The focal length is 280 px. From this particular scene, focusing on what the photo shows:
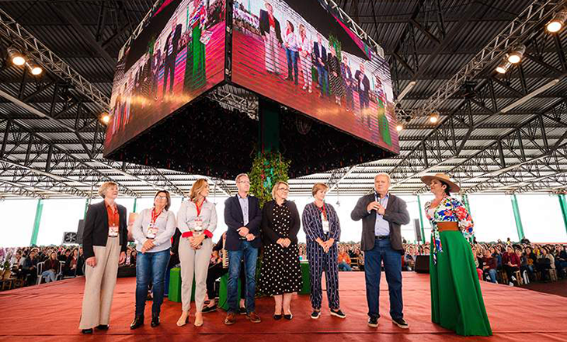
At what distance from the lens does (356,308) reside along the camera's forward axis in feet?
11.6

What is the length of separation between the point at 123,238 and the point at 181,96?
170 cm

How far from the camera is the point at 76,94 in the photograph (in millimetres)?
9312

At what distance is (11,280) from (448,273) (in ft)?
36.2

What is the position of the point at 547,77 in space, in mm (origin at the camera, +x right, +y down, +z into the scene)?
(7925, -2813, 8398)

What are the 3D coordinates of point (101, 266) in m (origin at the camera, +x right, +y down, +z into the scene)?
(-1.80, 0.95, 2.76)

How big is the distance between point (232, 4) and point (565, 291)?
10.4 meters

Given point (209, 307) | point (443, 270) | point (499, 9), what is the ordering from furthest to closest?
point (499, 9)
point (209, 307)
point (443, 270)

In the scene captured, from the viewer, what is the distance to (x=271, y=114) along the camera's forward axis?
5.06m

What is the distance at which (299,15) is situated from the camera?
3875 millimetres

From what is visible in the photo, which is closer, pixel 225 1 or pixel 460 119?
pixel 225 1

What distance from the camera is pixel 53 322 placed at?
3139 millimetres

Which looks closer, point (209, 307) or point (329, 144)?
point (209, 307)

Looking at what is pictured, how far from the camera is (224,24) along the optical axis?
2809 millimetres

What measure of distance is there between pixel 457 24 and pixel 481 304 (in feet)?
18.7

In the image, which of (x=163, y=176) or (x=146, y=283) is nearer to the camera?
(x=146, y=283)

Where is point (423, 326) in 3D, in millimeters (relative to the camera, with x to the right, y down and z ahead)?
(1403, 1551, 2797)

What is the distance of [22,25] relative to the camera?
6457 millimetres

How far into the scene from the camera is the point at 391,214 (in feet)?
9.40

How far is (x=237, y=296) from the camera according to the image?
117 inches

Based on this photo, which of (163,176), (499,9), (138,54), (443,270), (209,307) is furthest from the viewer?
(163,176)

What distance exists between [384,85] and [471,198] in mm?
25465

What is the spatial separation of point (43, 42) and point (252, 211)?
7.76 meters
